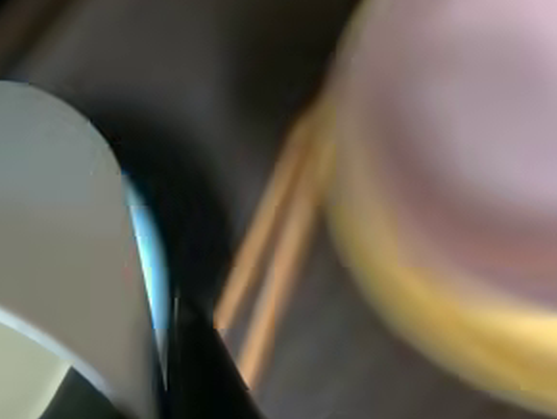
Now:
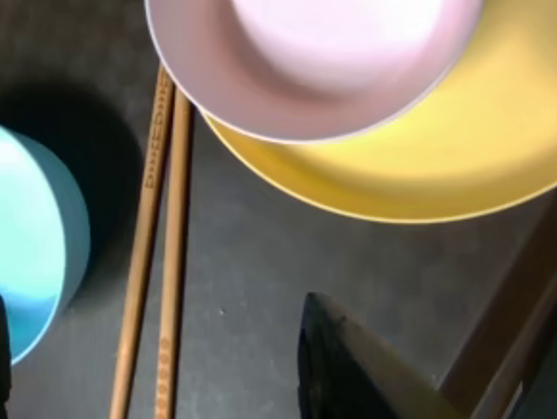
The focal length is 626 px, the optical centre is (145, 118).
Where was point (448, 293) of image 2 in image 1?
out of view
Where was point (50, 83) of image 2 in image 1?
[140, 123]
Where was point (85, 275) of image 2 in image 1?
hidden
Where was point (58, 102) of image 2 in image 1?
[144, 148]
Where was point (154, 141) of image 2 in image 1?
[259, 228]
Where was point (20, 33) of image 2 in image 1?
[115, 52]
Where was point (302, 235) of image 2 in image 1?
[407, 379]
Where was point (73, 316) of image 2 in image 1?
hidden
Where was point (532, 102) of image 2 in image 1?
out of view
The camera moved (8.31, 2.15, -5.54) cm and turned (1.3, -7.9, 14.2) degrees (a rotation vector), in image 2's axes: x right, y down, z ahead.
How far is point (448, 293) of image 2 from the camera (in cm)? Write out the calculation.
Same point in image 1: out of view, so can't triangulate
Depth ≈ 24.7 cm
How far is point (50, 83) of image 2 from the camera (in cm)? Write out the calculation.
Same point in image 1: (140, 123)
Lens distortion: small
Corrected for the turn = (140, 123) rotated by (-1.3, 7.9, -14.2) degrees = (229, 128)
Shift in x = 229 − 50 = 179 px
Pixels from centre = 229 − 145 = 84 px
Depth = (focal length × move right − pixels from centre × move ahead) ÷ shift = (626 × 8.31 − 84 × (-5.54)) ÷ 179 = (5202.06 − (-465.36)) ÷ 179 = 5667.42 ÷ 179 = 31.7 cm
